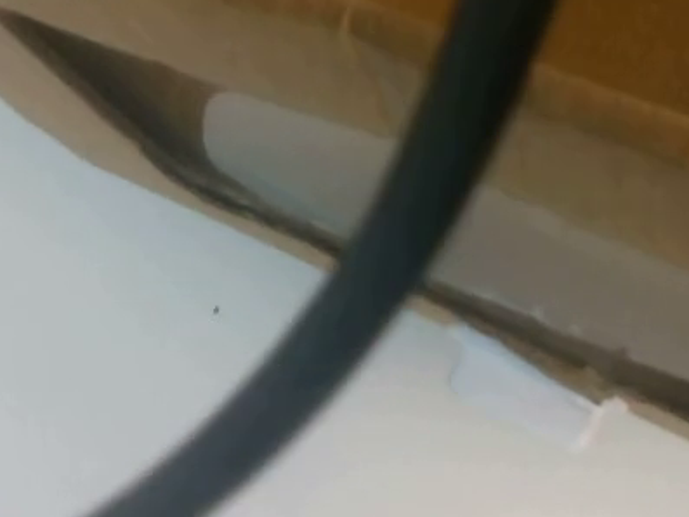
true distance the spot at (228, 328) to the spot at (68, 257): 0.092 m
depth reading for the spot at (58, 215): 0.498 m
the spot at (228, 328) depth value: 0.444 m
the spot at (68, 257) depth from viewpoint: 0.486 m
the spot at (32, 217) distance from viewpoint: 0.502 m
